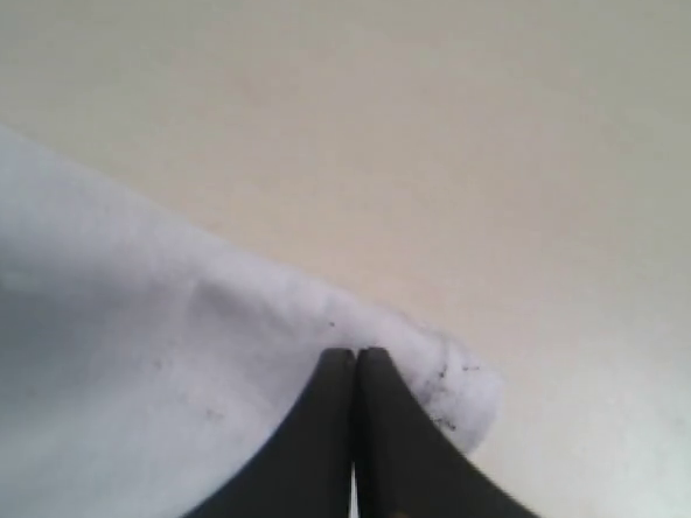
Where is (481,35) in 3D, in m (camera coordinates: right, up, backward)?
(0.046, 0.076, -0.193)

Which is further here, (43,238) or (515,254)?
(515,254)

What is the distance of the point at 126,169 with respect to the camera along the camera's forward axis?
0.144 meters

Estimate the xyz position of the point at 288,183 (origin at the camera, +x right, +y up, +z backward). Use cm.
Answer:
(-1.6, 2.1, -16.1)

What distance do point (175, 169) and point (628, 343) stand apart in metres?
0.164

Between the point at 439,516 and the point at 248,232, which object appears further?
the point at 248,232

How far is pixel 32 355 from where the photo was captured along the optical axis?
0.133 meters

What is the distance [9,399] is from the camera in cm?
13.0

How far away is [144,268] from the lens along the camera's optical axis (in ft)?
0.463

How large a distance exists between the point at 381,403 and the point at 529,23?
164mm

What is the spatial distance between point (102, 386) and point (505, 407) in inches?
4.62

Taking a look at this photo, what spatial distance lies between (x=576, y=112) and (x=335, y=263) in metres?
0.111

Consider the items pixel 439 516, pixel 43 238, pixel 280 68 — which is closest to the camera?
pixel 439 516

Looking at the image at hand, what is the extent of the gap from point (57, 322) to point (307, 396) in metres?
0.072

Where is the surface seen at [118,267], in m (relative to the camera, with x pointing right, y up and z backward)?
(-0.054, -0.002, -0.139)

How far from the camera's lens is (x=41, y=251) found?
0.134 m

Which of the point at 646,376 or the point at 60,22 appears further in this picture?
the point at 646,376

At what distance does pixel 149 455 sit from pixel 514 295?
0.118 meters

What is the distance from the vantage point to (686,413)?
0.699 ft

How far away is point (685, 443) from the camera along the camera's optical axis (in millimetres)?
211

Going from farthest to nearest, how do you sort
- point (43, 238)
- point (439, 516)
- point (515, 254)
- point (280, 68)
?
point (515, 254) > point (280, 68) > point (43, 238) > point (439, 516)

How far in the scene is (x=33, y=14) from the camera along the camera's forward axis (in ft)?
0.451

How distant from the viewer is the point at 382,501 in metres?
0.068
